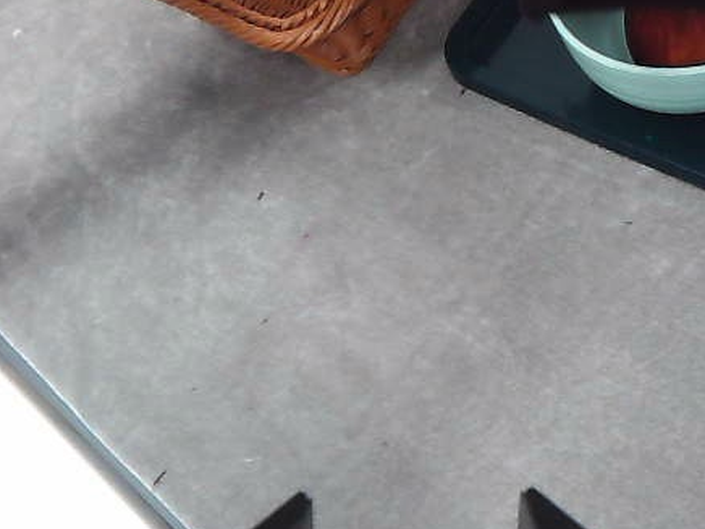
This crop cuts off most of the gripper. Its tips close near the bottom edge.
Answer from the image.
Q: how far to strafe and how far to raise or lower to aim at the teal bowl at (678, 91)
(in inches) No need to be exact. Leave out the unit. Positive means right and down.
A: (4, -2)
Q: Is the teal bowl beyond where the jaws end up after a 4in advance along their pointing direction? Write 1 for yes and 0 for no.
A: 1
